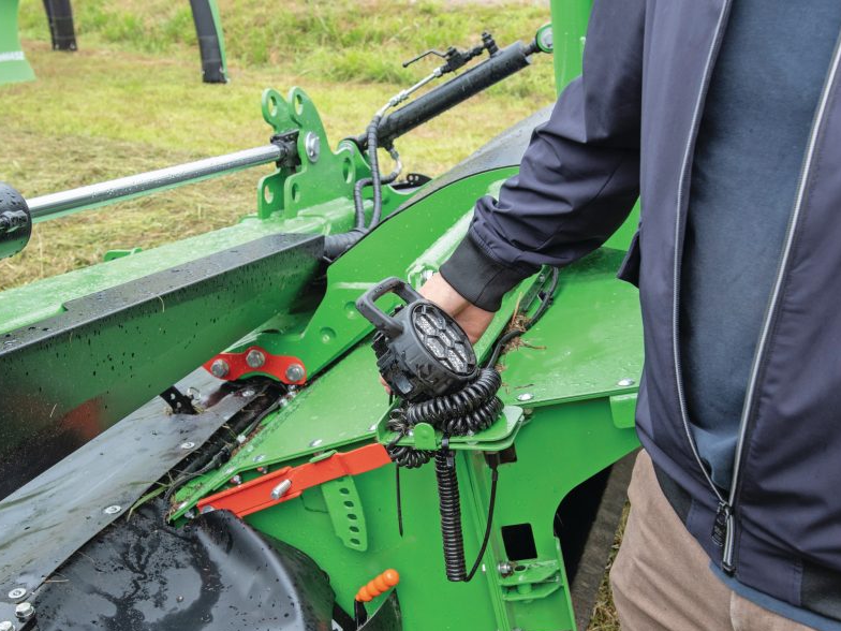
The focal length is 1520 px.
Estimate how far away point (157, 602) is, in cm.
213.5
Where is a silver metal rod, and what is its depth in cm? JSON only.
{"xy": [146, 182], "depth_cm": 268.3}
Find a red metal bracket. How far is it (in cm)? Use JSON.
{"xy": [296, 480], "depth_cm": 227.1}
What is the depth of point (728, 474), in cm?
166.2
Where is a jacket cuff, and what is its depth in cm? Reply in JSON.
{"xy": [480, 275], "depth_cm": 197.7}
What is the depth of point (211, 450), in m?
2.45
